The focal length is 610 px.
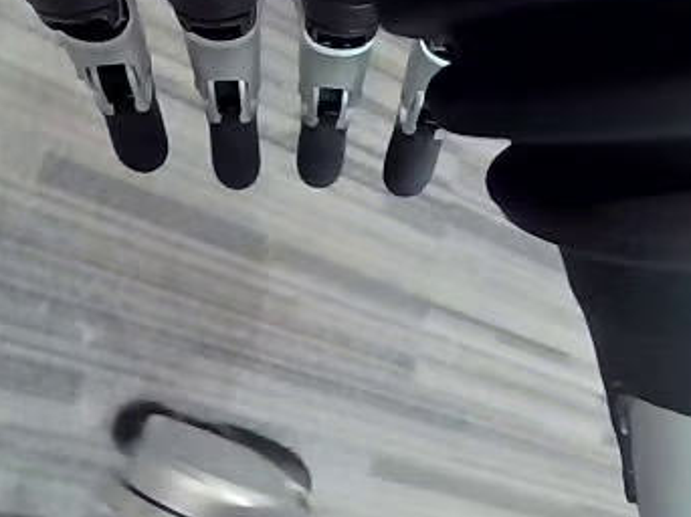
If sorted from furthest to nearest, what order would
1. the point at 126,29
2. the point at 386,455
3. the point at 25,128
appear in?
the point at 386,455
the point at 25,128
the point at 126,29

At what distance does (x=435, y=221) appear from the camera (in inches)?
27.72

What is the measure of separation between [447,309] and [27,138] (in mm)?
463

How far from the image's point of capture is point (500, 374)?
72.5 cm

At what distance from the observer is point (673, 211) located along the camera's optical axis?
62 millimetres

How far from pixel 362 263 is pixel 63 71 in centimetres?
33.9

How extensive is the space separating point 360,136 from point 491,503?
444mm

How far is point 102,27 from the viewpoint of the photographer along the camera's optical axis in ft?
0.455

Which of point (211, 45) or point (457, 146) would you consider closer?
point (211, 45)

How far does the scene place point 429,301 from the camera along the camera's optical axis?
0.686 metres

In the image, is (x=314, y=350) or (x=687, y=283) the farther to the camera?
(x=314, y=350)

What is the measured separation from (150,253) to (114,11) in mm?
431

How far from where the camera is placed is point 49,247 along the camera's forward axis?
503mm

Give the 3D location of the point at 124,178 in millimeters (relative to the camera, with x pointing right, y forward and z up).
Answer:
(-201, 542, 72)

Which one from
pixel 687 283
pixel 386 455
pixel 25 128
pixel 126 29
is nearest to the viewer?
pixel 687 283

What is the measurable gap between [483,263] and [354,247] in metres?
0.175

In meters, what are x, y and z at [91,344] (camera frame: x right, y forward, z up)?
(-0.222, 0.508, -0.076)

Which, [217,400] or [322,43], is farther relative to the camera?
[217,400]

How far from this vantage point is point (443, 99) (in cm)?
8.1

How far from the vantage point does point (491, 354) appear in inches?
28.41

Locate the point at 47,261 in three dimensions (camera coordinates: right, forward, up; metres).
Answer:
(-0.256, 0.501, -0.003)

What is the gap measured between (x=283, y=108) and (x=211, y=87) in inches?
18.01

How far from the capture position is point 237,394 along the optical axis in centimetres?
56.3
